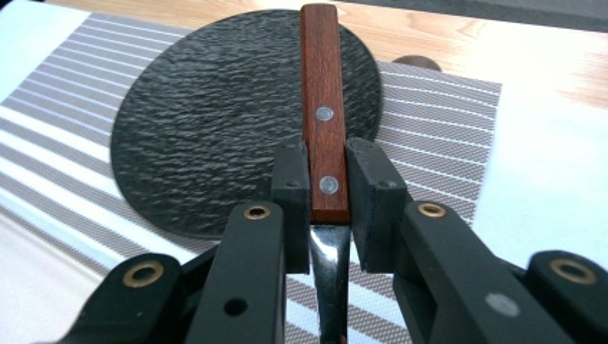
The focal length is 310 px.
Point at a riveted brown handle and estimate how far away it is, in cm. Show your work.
Location: (323, 131)
Edges: (303, 115), (343, 113)
Span in pixels = √((343 - 303)² + (115 - 113)²) = 40 px
Physical span ≈ 1.3 cm
Depth = focal length × physical span / span in pixels = 310 × 1.3 / 40 = 10.1 cm
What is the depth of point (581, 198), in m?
0.177
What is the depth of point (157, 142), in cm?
24.1
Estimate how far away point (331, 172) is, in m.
0.092
